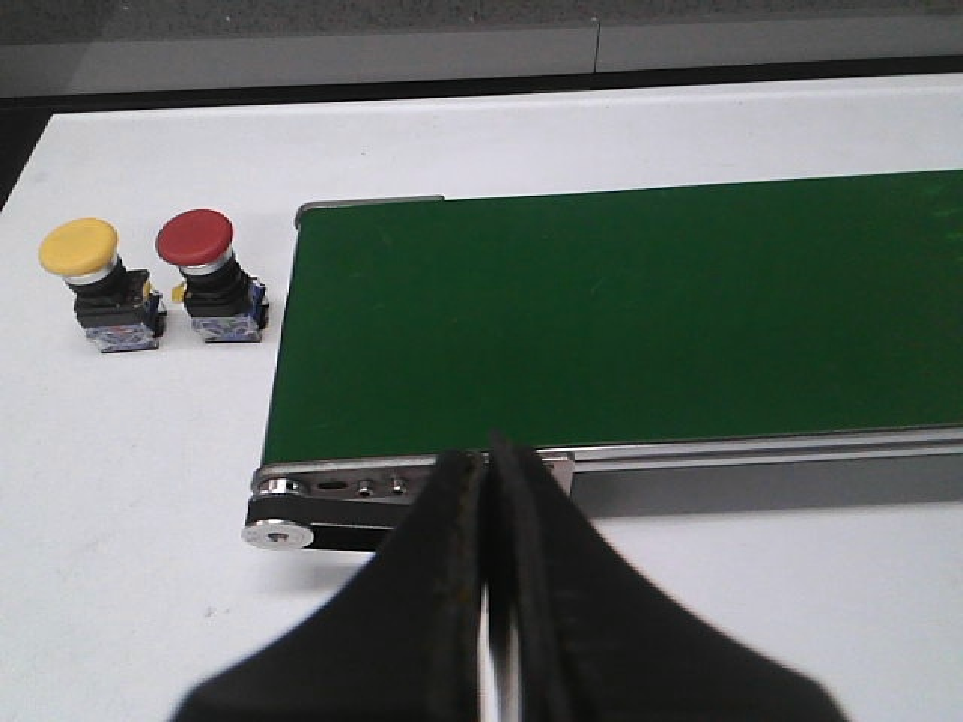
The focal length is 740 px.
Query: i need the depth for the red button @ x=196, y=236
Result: About 37.6 cm
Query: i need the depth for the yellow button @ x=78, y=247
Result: About 37.4 cm
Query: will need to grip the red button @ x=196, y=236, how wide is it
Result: About 3.7 cm
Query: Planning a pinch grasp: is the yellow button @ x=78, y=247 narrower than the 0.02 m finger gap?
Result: Nope
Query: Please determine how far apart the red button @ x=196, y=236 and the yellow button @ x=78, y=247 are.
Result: About 5.8 cm
